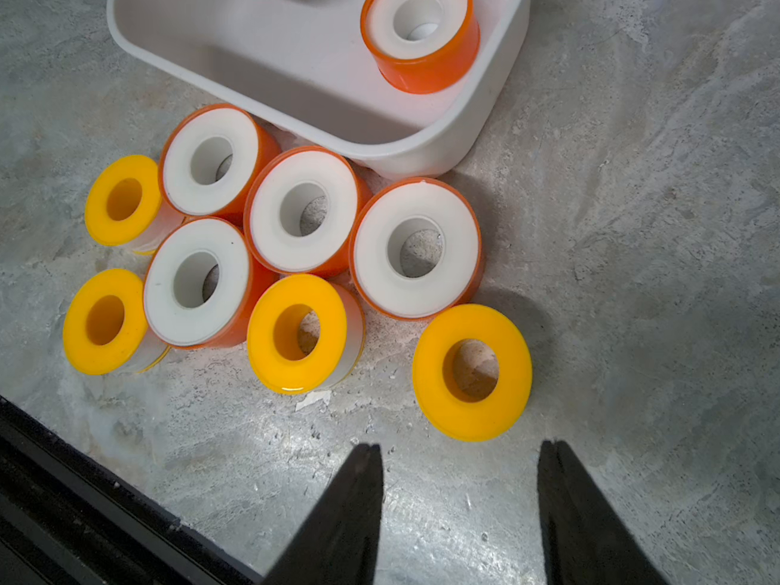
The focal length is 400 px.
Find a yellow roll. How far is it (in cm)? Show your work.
Pixel: (469, 419)
Edge pixels: (412, 372), (531, 372)
Size in pixels = 531 - 412 = 119 px
True size ≈ 5.6 cm
Distance = focal length · true size / size in pixels = 400 · 5.6 / 119 = 18.8 cm
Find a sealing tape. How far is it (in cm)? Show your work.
Pixel: (107, 337)
Edge pixels: (88, 280), (126, 371)
Size in pixels = √((126 - 88)² + (371 - 280)²) = 99 px
True size ≈ 6.0 cm
Distance = focal length · true size / size in pixels = 400 · 6.0 / 99 = 24.2 cm
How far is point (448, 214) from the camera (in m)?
0.212
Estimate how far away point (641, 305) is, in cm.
20.3
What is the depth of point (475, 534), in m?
0.194
